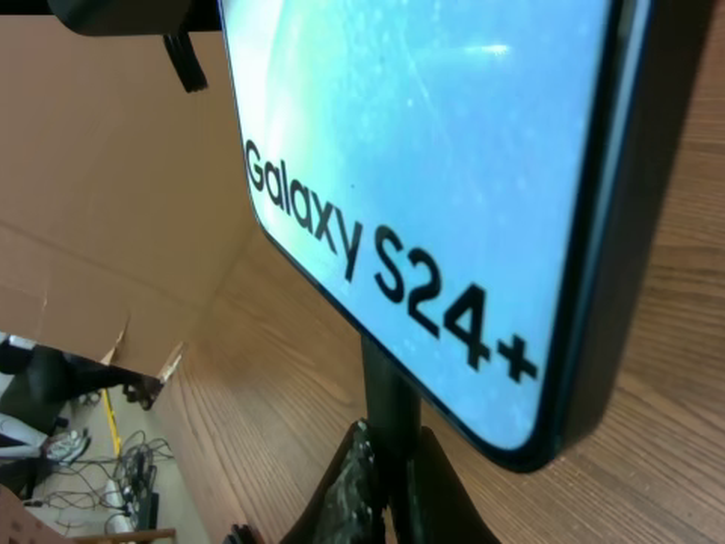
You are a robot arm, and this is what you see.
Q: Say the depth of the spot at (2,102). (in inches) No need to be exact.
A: 28 inches
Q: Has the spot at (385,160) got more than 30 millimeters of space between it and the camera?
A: yep
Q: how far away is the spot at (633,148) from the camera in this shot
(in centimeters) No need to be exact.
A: 3 centimeters
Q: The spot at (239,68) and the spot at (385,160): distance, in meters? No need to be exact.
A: 0.05 meters
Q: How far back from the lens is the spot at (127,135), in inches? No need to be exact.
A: 31 inches
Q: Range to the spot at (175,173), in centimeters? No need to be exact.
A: 85 centimeters
